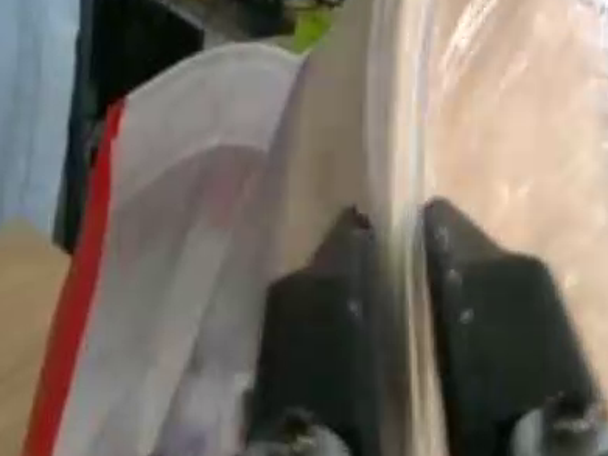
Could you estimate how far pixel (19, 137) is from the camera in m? 0.846 metres.
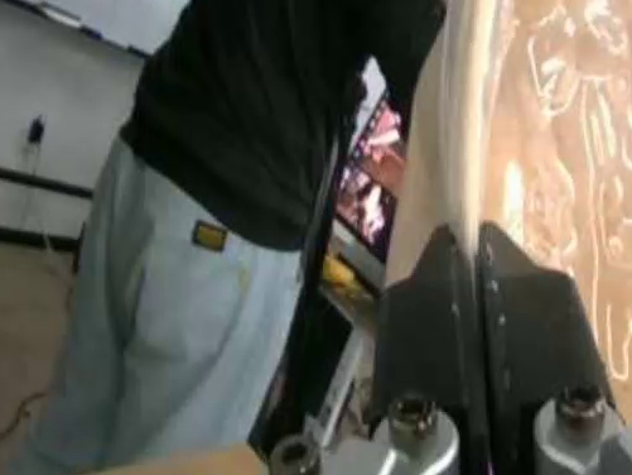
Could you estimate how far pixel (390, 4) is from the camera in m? 0.843 metres.
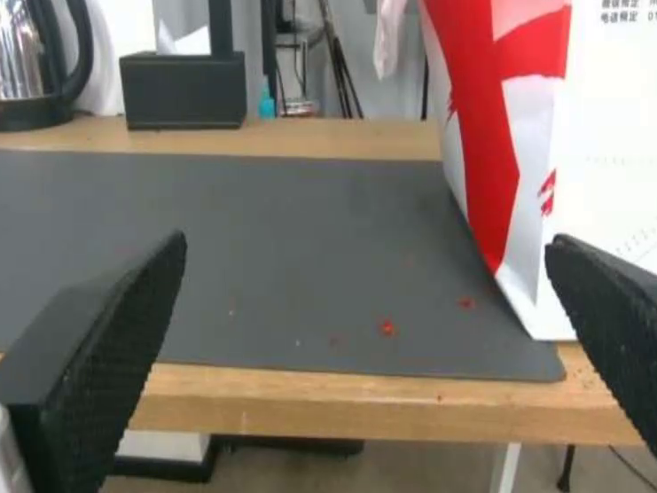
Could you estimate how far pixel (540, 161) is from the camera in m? 0.240 metres.
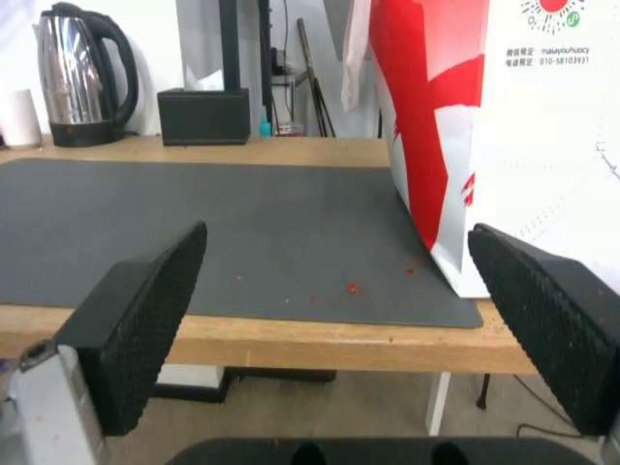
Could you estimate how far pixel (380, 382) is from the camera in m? 1.336 metres.
